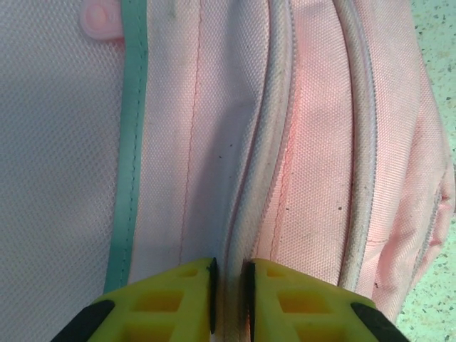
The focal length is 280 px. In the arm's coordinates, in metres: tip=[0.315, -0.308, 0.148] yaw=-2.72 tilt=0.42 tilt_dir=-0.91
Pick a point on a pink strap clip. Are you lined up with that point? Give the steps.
Pink strap clip: at (100, 18)
Spot straight below the gripper: (232, 268)
Offset right in the image ~ -0.053 m
Offset up in the image ~ 0.094 m
Image right, in the arm's axes = (cos(yaw), sin(yaw)) = (cos(-2.72), sin(-2.72)) = (-0.912, -0.409)
Image up, in the arm's axes = (-sin(yaw), cos(yaw)) = (0.409, -0.912)
Move = offset right * image right + offset up * image up = -0.053 * (-0.912, -0.409) + 0.094 * (0.409, -0.912) = (0.087, -0.064) m
Target = tip + move = (0.315, -0.308) + (0.087, -0.064) = (0.402, -0.372) m
Length of the move = sqrt(0.087**2 + (-0.064)**2) = 0.108 m
Lined up (within 0.02 m)? 0.108 >= 0.02, so no
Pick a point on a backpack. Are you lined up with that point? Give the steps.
Backpack: at (233, 131)
Spot straight below the gripper: (232, 268)
Offset right in the image ~ -0.001 m
Offset up in the image ~ 0.049 m
Image right, in the arm's axes = (cos(yaw), sin(yaw)) = (cos(-2.72), sin(-2.72)) = (-0.912, -0.409)
Image up, in the arm's axes = (-sin(yaw), cos(yaw)) = (0.409, -0.912)
Move = offset right * image right + offset up * image up = -0.001 * (-0.912, -0.409) + 0.049 * (0.409, -0.912) = (0.021, -0.044) m
Target = tip + move = (0.315, -0.308) + (0.021, -0.044) = (0.336, -0.352) m
Length of the move = sqrt(0.021**2 + (-0.044)**2) = 0.049 m
Lined up (within 0.02 m)? 0.049 >= 0.02, so no
